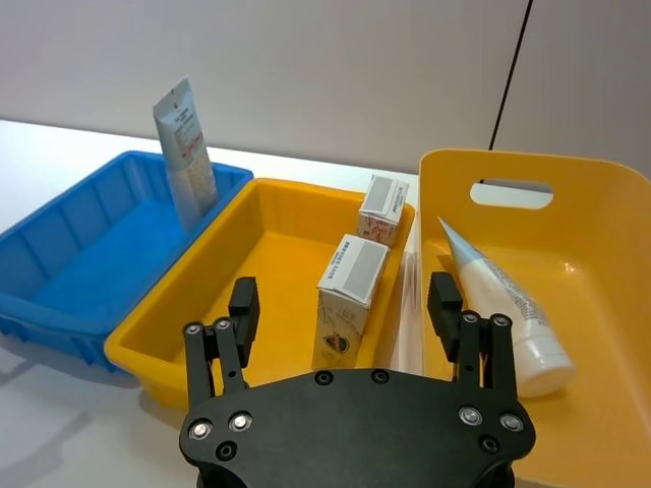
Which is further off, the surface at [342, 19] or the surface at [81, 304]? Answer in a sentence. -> The surface at [342, 19] is further away.
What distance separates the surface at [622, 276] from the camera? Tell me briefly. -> Estimated at 14.4 inches.
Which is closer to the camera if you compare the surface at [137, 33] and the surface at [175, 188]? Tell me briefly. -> Closer: the surface at [175, 188]
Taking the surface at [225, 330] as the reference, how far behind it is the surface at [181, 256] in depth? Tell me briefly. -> Roughly 7.1 inches farther from the camera.
